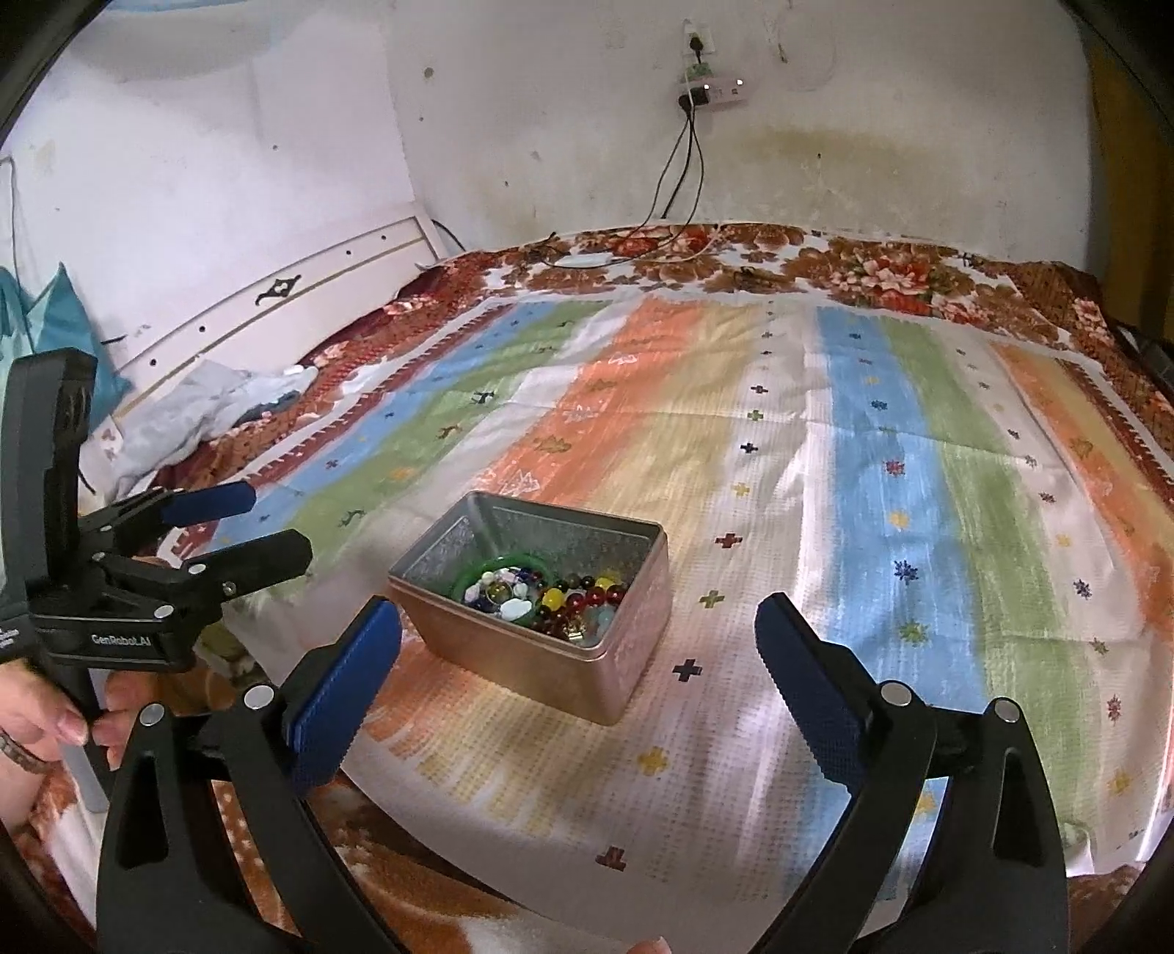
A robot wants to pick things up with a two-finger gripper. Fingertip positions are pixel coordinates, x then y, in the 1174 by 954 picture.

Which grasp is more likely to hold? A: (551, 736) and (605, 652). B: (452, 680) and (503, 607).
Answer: B

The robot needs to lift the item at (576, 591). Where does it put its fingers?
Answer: [[454, 682], [502, 605]]

